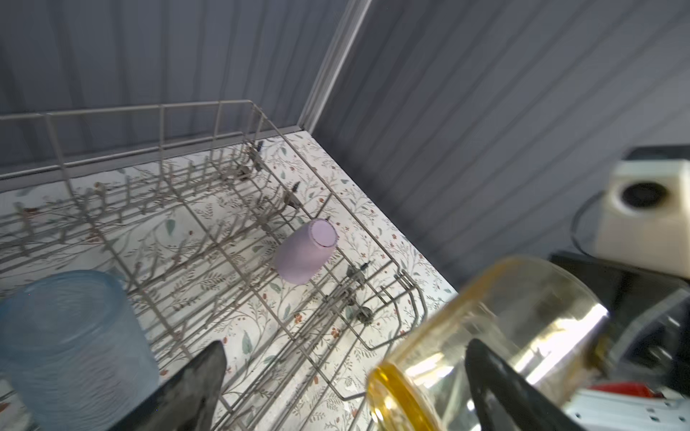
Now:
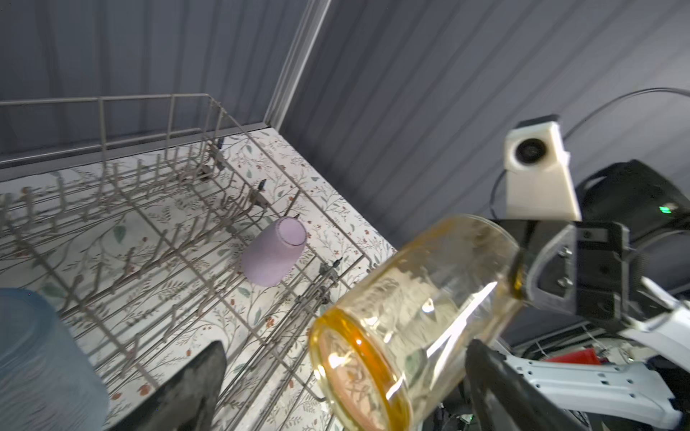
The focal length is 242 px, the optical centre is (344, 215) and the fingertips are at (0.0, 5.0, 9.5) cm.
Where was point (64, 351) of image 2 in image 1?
[130, 327]
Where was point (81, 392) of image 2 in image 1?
[140, 364]
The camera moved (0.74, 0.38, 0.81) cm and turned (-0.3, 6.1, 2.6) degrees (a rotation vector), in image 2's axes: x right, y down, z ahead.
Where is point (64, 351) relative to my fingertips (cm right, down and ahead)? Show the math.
Same point in image 1: (130, 327)
Lens distortion: small
Corrected for the turn = (130, 327) rotated by (0.3, -6.1, -2.6) degrees = (86, 349)
Parallax in x = 86 - 64 = 22 px
Pixels from centre = 86 - 344 = -258 px
Depth = (focal length × move right - pixels from centre × move ahead) / parallax = (242 × 0.74 - (-258) × 0.81) / 22 = (179.08 - (-208.98)) / 22 = 388.06 / 22 = 17.6 cm
Right of the camera ≈ -20.5 cm
Down from the camera ≈ 9.3 cm
Offset = (right, down, depth) - fingertips = (-20.5, 9.3, 17.6) - (0.0, 5.0, 9.5) = (-20.5, 4.3, 8.1) cm
Between the fingers? no
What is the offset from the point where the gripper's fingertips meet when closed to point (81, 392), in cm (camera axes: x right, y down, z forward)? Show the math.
Same point in image 1: (140, 364)
Lens distortion: small
Corrected for the turn = (140, 364) rotated by (0.3, -6.1, -2.6) degrees = (100, 388)
Parallax in x = 100 - 81 = 19 px
Pixels from centre = 100 - 344 = -244 px
Depth = (focal length × move right - pixels from centre × move ahead) / parallax = (242 × 0.74 - (-244) × 0.81) / 19 = (179.08 - (-197.64)) / 19 = 376.72 / 19 = 19.8 cm
Right of the camera ≈ -21.7 cm
Down from the camera ≈ 13.6 cm
Offset = (right, down, depth) - fingertips = (-21.7, 13.6, 19.8) - (0.0, 5.0, 9.5) = (-21.7, 8.6, 10.3) cm
Between the fingers? no
